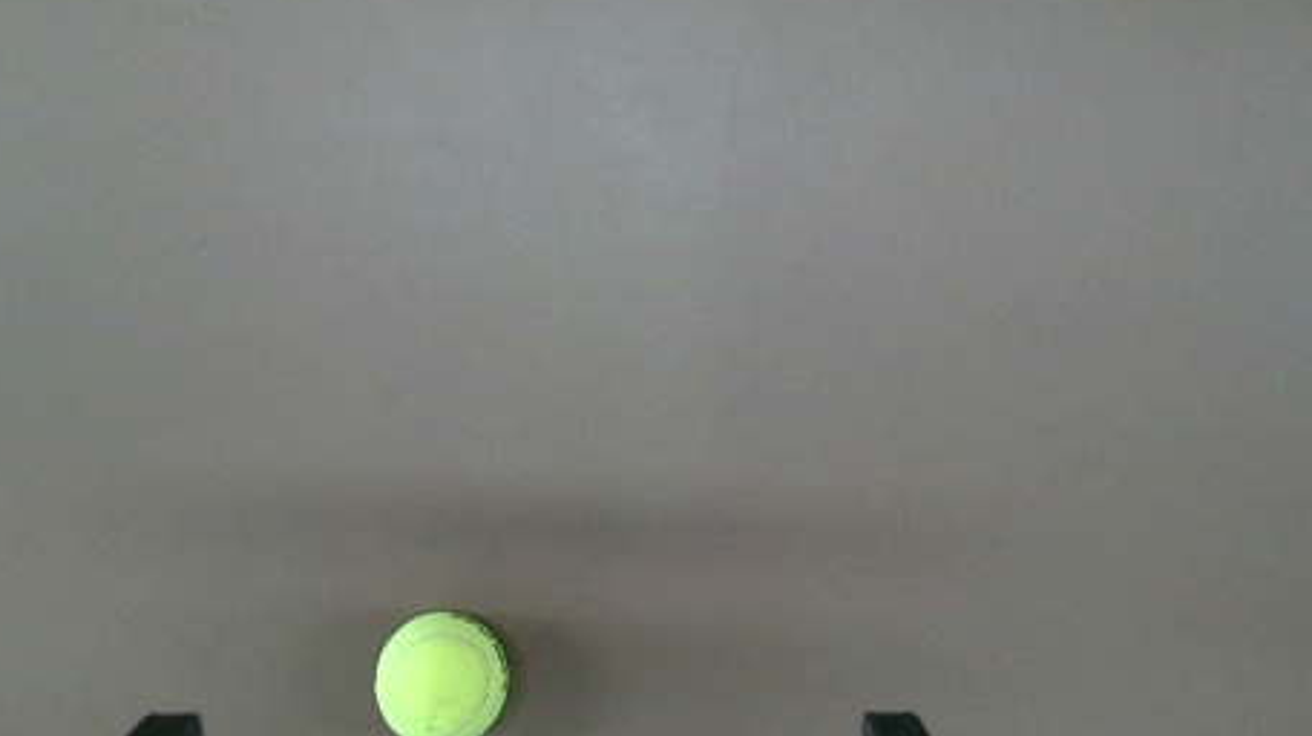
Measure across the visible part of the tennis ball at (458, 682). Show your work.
True size ≈ 6.7 cm
Edge pixels: (375, 682), (510, 682)
Size in pixels = 510 - 375 = 135 px
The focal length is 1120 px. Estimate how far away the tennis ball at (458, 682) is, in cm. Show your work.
Depth = focal length * true size / size in pixels = 1120 * 6.7 / 135 = 55.6 cm
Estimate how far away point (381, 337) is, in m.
0.590
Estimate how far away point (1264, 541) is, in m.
0.590
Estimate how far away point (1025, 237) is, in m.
0.585
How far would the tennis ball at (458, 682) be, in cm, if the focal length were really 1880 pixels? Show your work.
Depth = focal length * true size / size in pixels = 1880 * 6.7 / 135 = 93.3 cm
